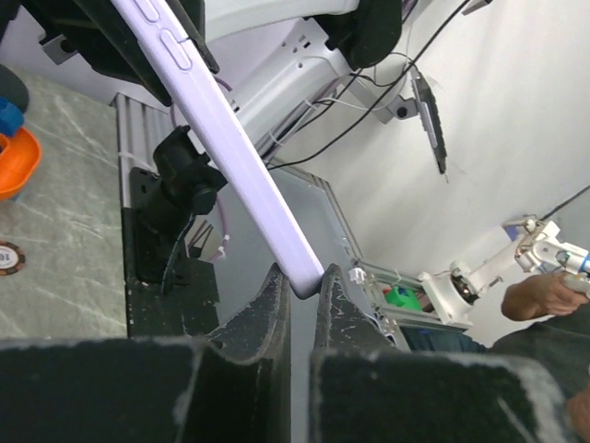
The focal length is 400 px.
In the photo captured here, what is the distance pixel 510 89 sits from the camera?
1.259m

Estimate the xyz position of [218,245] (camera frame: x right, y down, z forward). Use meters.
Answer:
(-0.117, 0.037, 0.631)

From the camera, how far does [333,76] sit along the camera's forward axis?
1.536 ft

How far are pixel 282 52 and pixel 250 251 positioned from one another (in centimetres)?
32.7

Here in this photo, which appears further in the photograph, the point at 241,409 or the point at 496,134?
the point at 496,134

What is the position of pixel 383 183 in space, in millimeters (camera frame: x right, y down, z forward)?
(322, -138, 1417)

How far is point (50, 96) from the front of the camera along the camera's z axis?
60.1cm

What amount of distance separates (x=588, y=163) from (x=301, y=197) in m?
1.766

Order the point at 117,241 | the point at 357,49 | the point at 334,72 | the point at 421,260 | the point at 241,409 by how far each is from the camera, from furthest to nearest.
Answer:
1. the point at 421,260
2. the point at 117,241
3. the point at 334,72
4. the point at 357,49
5. the point at 241,409

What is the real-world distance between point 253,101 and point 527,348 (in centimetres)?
92.3

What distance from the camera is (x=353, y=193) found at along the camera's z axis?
4.538 feet

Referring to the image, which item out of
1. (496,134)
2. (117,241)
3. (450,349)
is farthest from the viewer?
(496,134)

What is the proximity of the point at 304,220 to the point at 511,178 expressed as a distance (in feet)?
4.277

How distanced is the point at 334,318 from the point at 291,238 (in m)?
0.038

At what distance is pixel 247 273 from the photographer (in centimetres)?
63.1

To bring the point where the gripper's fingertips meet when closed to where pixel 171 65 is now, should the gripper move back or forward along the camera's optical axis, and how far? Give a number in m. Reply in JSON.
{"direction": "back", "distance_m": 0.035}

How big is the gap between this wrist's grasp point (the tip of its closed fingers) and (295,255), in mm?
27

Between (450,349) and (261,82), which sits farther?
(450,349)

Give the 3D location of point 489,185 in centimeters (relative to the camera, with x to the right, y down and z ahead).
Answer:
(87.2, -16.4, 171.8)

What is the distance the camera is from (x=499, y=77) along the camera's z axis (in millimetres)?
1195

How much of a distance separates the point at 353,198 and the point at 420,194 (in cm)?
34.2

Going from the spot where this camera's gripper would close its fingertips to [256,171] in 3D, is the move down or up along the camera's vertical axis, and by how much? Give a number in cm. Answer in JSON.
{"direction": "up", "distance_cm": 3.3}

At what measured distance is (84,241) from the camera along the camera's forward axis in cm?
47.9

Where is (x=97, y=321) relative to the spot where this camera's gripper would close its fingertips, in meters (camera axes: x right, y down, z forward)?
(-0.210, 0.085, 0.278)

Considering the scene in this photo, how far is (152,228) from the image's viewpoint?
1.779 ft

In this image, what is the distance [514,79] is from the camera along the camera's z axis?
4.027ft

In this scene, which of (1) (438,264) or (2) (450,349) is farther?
(1) (438,264)
